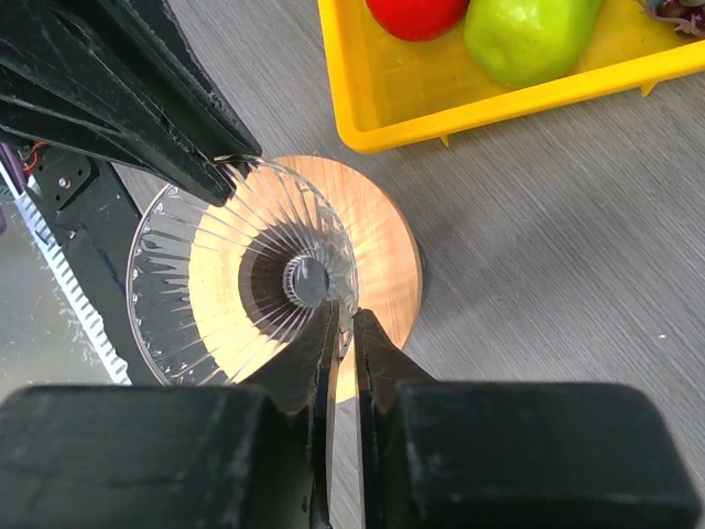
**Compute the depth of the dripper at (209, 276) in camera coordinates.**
It's 20.4 cm away.

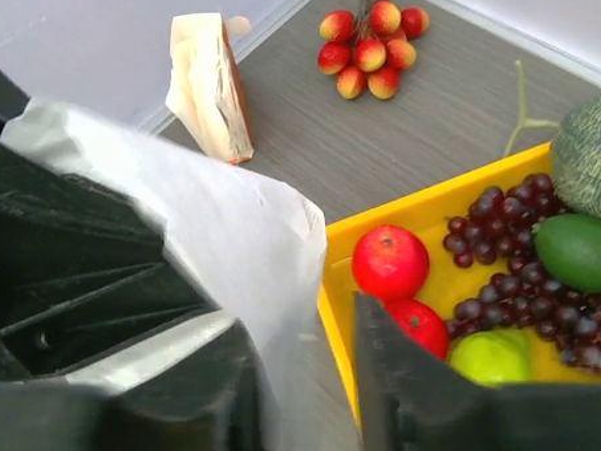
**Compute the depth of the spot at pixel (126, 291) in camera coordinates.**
It's 15.2 cm away.

